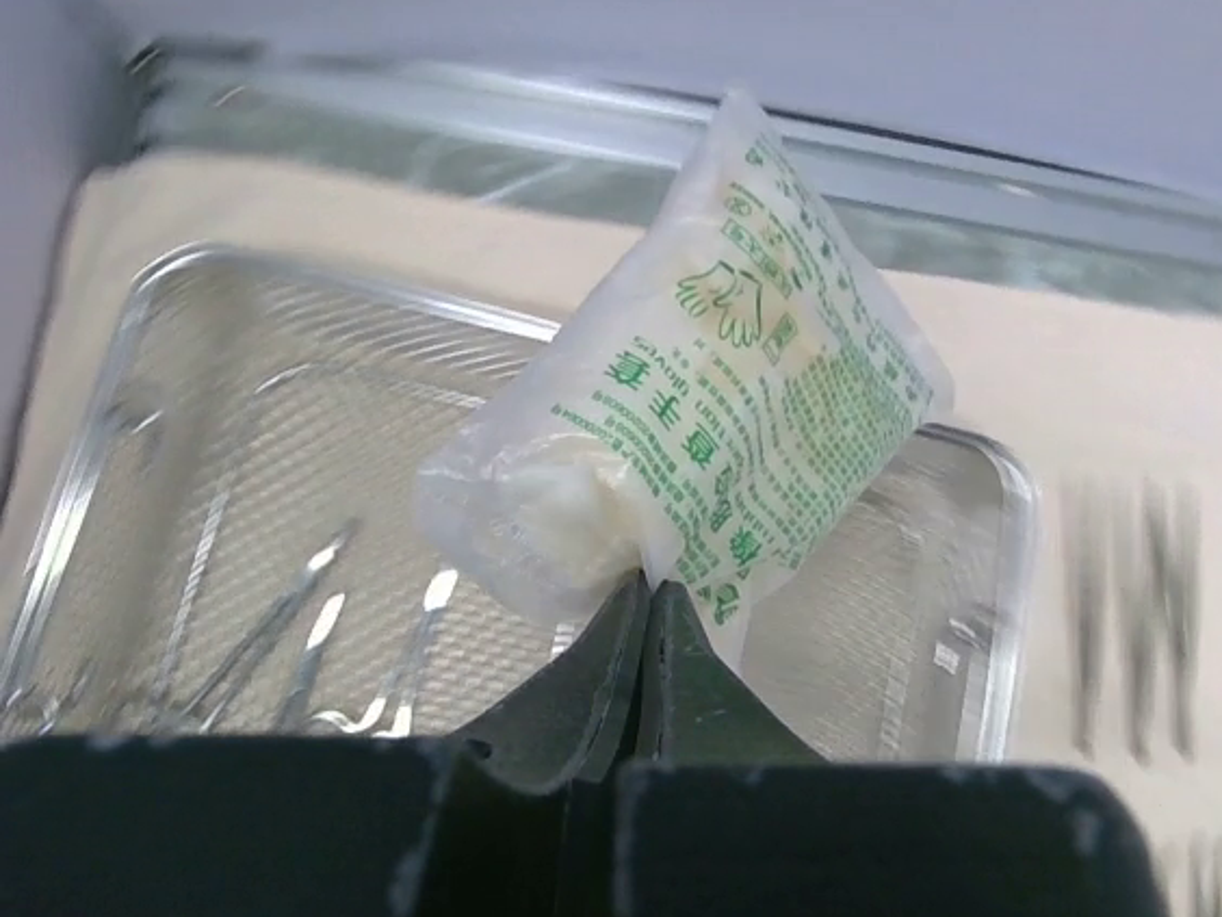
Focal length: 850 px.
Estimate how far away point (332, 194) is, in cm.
38.7
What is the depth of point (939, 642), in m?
0.39
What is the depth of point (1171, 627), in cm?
40.4
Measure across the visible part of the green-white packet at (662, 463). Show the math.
Real size ≈ 9.6 cm
Edges: (535, 618), (848, 239)
Size in pixels = √((848 − 535)² + (618 − 239)²) = 492 px
